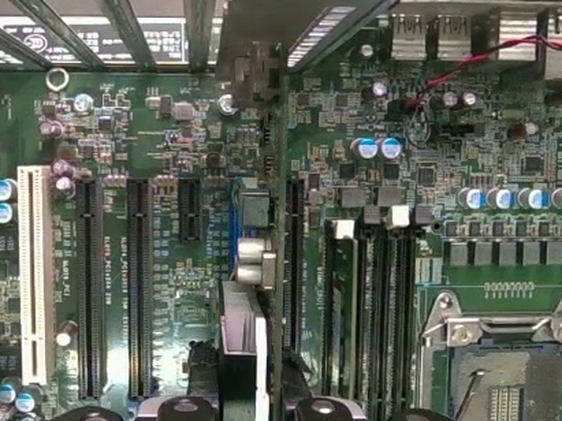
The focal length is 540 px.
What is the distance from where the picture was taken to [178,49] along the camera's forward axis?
0.588 feet

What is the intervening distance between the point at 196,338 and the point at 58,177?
3.41 inches

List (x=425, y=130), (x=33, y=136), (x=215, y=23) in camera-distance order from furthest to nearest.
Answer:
1. (x=425, y=130)
2. (x=33, y=136)
3. (x=215, y=23)

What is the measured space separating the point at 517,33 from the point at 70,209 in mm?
182

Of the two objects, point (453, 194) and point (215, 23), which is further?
point (453, 194)

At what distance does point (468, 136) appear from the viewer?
0.765 feet

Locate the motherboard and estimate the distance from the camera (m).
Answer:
(192, 207), 0.214 m

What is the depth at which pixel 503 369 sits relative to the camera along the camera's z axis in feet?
0.798

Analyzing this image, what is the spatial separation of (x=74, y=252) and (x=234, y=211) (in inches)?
2.66

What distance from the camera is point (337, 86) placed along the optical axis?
0.224 metres

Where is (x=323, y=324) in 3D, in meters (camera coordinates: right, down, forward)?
(0.017, 0.048, 0.230)

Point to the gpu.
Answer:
(245,343)

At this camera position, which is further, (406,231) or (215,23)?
(406,231)

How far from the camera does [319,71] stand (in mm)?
222

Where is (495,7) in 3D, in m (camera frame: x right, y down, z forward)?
(0.075, -0.072, 0.197)

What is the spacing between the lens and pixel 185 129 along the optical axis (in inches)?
8.48

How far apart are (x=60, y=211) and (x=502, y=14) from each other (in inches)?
7.20

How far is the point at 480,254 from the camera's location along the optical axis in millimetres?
232

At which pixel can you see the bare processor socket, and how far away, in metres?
(502, 376), 0.243 metres

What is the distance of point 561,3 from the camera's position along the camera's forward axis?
197 mm
